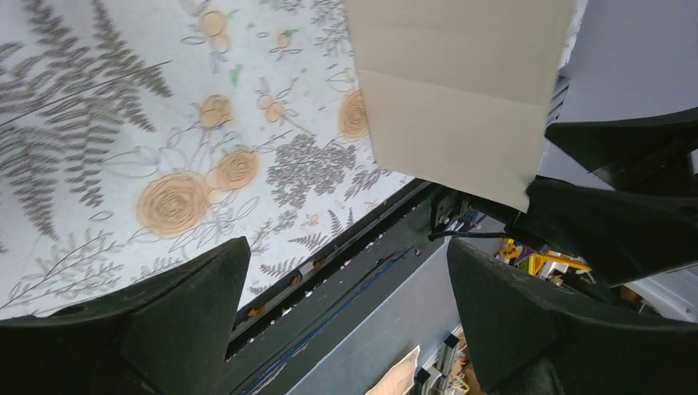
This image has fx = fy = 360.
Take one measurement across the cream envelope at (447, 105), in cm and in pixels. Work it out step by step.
Physical size ≈ 12.6 cm
Edges: (366, 105), (548, 105)
Apparent size = 548 − 366 = 182 px
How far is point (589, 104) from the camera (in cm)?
63.3
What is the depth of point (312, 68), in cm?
22.6
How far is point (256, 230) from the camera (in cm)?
25.4
